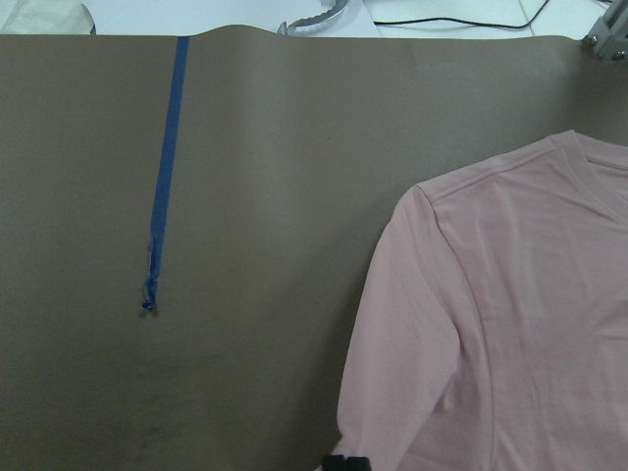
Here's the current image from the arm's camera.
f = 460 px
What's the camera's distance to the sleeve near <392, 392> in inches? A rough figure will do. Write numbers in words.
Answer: nine inches
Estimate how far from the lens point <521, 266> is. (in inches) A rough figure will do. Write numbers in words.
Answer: twelve inches
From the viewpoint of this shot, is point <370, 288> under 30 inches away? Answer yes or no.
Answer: yes
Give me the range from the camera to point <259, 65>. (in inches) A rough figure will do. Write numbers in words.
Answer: fifteen inches
